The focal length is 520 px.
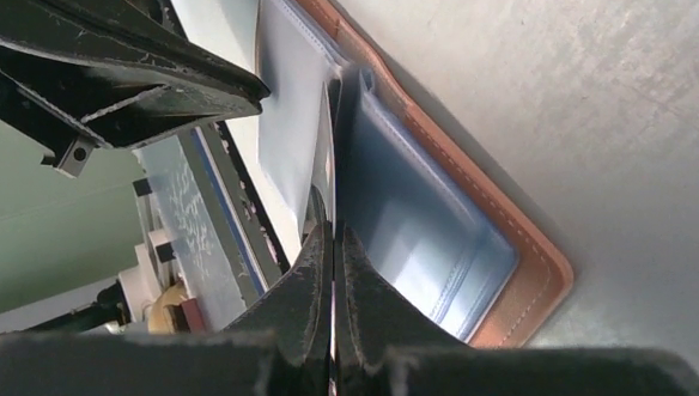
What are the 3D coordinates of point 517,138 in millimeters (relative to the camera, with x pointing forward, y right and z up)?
(112, 36, 13)

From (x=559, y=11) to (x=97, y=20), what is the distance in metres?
0.16

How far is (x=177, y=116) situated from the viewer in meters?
0.22

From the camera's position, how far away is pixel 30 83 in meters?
0.20

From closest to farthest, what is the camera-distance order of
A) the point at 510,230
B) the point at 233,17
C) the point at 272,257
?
the point at 510,230 < the point at 233,17 < the point at 272,257

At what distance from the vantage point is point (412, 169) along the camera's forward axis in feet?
0.45

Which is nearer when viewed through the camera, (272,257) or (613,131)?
(613,131)

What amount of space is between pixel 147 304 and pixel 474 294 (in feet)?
3.31

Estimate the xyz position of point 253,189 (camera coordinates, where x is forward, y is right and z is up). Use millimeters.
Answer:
(318, -60, 5)

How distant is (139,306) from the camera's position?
1.01m

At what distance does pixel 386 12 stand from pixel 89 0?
0.385 ft

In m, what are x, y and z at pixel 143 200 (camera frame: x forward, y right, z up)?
(0.852, -0.344, -0.004)

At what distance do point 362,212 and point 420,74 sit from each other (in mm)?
51

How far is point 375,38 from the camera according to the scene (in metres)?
0.15

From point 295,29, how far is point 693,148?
4.91 inches

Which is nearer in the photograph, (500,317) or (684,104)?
(684,104)

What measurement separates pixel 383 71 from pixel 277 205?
145 millimetres

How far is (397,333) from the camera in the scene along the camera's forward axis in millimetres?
76

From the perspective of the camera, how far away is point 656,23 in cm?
7.9

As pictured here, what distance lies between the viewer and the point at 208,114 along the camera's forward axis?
0.21 metres

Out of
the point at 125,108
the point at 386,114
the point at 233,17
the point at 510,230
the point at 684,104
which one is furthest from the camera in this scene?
the point at 233,17

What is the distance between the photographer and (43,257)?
185.7cm

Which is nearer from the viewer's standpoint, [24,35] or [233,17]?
[24,35]
